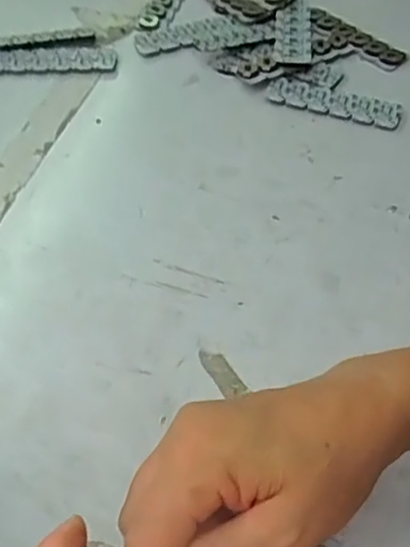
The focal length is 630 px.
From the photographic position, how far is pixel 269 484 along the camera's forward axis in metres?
0.213

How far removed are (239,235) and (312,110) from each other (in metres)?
0.146

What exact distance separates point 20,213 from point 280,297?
0.196m

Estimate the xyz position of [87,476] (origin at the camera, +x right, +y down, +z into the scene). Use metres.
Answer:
(-0.063, 0.110, 0.334)

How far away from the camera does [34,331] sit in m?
0.400

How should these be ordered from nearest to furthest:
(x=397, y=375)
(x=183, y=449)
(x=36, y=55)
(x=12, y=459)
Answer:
(x=183, y=449)
(x=397, y=375)
(x=12, y=459)
(x=36, y=55)

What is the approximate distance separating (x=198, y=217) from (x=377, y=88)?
0.652ft

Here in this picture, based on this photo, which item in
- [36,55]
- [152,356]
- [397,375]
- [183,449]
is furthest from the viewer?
[36,55]

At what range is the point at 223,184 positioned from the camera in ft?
1.546

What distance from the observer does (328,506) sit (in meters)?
0.216

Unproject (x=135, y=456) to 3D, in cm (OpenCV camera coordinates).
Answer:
(-3.8, 10.0, 33.7)

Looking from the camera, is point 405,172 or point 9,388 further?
point 405,172

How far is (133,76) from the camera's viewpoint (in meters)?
0.572

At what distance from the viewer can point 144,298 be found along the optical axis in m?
0.410

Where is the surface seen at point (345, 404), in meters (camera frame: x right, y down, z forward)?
(0.054, 0.050, 0.232)

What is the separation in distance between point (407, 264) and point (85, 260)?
21.5cm

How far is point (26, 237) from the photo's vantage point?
1.486 feet

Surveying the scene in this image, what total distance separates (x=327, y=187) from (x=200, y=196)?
0.300 feet

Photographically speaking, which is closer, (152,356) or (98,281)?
(152,356)

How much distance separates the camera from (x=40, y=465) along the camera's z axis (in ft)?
1.117

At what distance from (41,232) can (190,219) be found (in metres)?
0.102

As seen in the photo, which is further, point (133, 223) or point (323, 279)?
point (133, 223)

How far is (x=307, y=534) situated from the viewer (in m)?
0.212
